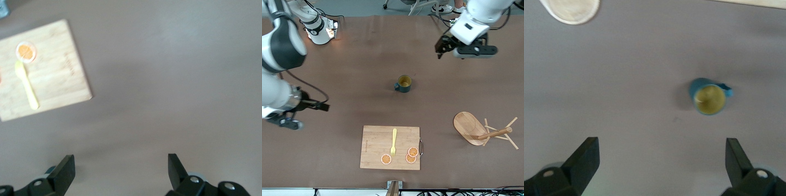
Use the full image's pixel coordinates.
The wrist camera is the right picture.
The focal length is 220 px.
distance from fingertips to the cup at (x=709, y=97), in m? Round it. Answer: 0.43 m
